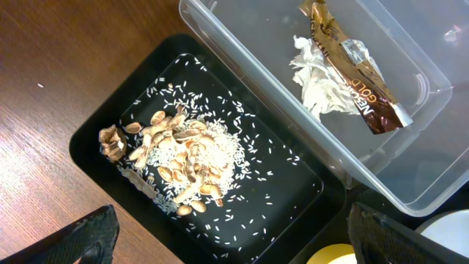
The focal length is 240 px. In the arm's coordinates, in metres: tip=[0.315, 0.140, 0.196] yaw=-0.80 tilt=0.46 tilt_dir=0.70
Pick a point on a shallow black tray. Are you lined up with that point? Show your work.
Shallow black tray: at (303, 188)
Going straight down, the gripper lands at: (228, 160)
Error right in the picture ≈ 0.096 m
Error up in the picture ≈ -0.035 m
Picture right, in the arm's axes = (cos(yaw), sin(yaw)) = (cos(-0.80), sin(-0.80)) = (0.697, -0.717)
Picture up, in the arm's axes = (-sin(yaw), cos(yaw)) = (0.717, 0.697)
Move = error right * picture right + error up * picture up = 0.096 * (0.697, -0.717) + (-0.035) * (0.717, 0.697) = (0.042, -0.093) m
Goal = tip + move = (0.315, 0.140) + (0.042, -0.093) = (0.357, 0.047) m
Distance to move = sqrt(0.042^2 + (-0.093)^2) = 0.102 m
Lined up (within 0.02 m)? 0.102 >= 0.02, so no
